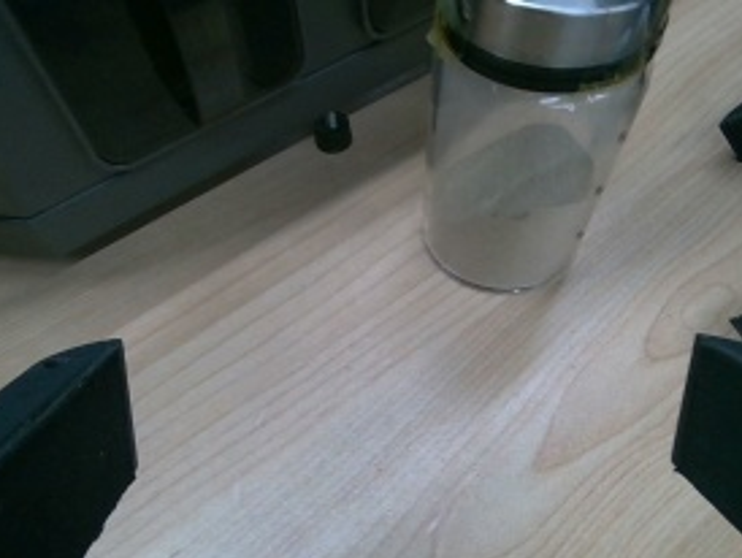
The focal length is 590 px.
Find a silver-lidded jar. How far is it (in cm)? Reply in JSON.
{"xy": [542, 60], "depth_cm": 13.1}
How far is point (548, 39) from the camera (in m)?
0.128
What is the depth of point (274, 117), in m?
0.227
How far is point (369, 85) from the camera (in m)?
0.246
